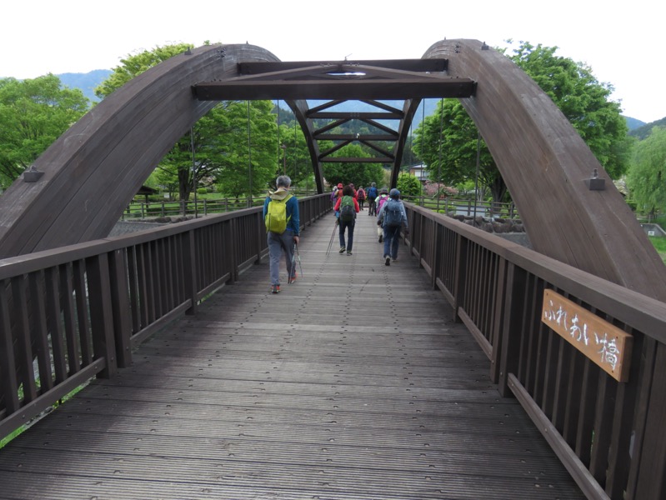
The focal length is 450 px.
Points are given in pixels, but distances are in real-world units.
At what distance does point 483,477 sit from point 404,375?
3.89ft

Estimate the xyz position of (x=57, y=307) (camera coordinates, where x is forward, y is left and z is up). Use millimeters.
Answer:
(2536, 1547, -320)

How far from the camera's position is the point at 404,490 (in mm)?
1998

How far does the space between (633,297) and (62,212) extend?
4.50 meters

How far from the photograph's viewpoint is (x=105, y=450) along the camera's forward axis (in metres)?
2.28

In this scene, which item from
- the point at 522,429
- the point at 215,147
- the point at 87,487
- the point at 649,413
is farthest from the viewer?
the point at 215,147

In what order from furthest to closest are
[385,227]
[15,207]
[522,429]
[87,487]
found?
[385,227], [15,207], [522,429], [87,487]

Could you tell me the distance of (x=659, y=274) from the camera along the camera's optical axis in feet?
9.70

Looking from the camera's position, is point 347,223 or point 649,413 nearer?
point 649,413

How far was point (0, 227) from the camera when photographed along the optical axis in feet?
11.6

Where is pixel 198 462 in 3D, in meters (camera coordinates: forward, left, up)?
(2.17, 0.64, -1.02)

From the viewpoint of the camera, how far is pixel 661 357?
137 cm

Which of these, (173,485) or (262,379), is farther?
(262,379)

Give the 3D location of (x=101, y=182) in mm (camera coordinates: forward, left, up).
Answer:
(4900, 2510, 727)

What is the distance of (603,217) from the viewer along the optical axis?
344 cm

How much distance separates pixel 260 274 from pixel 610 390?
18.3 feet

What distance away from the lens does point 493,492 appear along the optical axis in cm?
199

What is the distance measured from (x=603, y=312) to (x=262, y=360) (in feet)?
8.03

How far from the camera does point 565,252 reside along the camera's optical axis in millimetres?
3898

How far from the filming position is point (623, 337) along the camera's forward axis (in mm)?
1531

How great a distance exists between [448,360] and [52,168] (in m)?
3.96

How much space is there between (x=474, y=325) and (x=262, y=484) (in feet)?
7.71

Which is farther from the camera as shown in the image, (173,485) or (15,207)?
(15,207)
